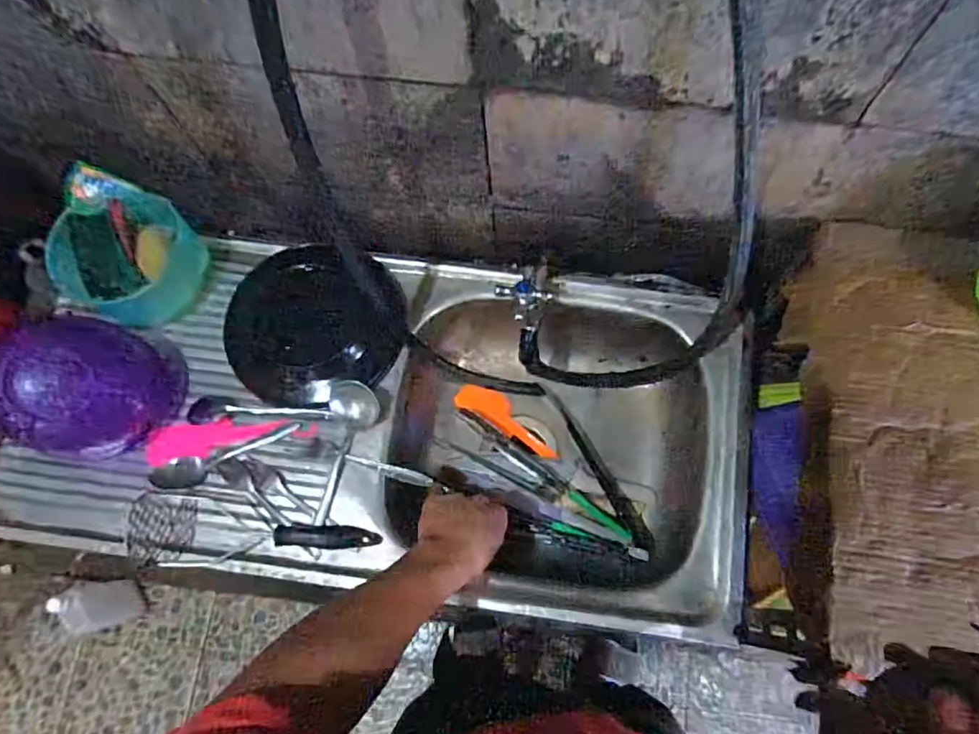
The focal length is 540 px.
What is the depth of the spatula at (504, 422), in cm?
73.6
